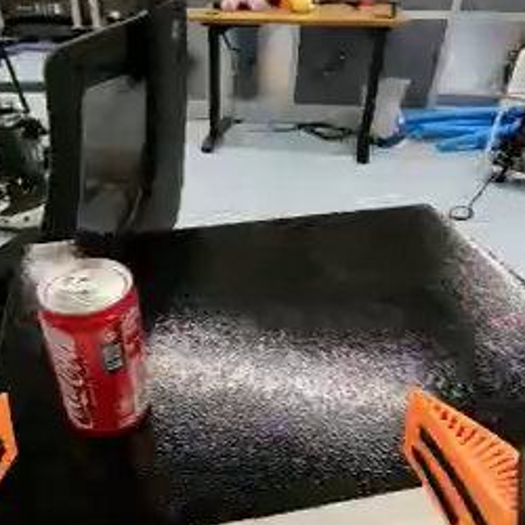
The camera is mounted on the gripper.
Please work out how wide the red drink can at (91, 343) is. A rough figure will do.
~5 centimeters

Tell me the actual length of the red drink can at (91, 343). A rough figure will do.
~12 centimeters

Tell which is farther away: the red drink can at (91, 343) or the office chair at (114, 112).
the office chair

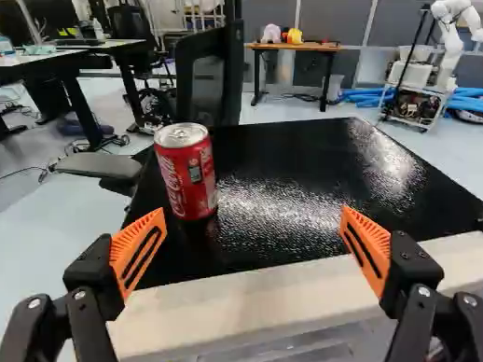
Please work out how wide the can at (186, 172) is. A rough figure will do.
~6 centimeters

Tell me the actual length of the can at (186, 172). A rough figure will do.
~11 centimeters

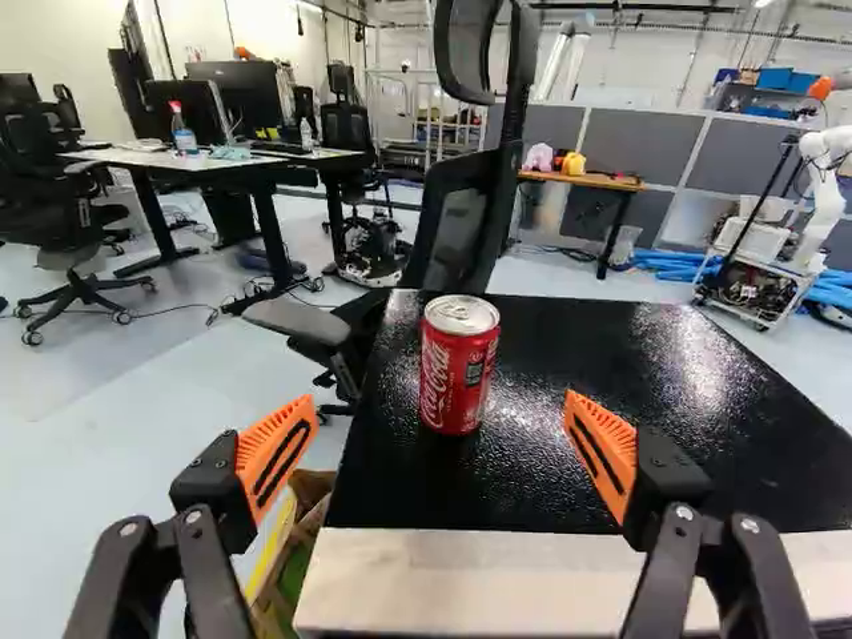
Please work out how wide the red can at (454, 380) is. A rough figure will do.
~5 centimeters

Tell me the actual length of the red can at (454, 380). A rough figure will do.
~12 centimeters

